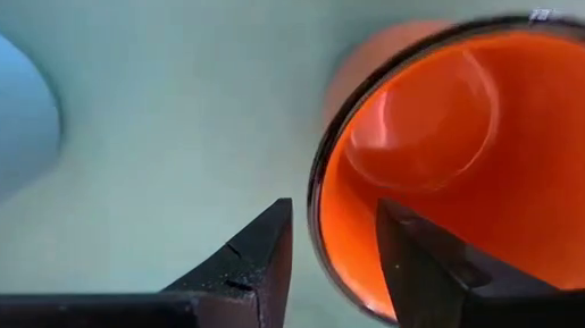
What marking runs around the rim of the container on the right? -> A dark band
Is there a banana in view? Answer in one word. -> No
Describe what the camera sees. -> A round container with a bright orange, glossy inside sits at the right on a pale blue-green surface. Part of a rounded, light blue object shows at the left edge. Two dark gripper fingers reach in from the bottom, one of them overlapping the container's opening.
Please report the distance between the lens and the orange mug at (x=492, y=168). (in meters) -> 0.180 m
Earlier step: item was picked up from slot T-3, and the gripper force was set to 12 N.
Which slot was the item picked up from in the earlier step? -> The item was picked up from slot T-3.
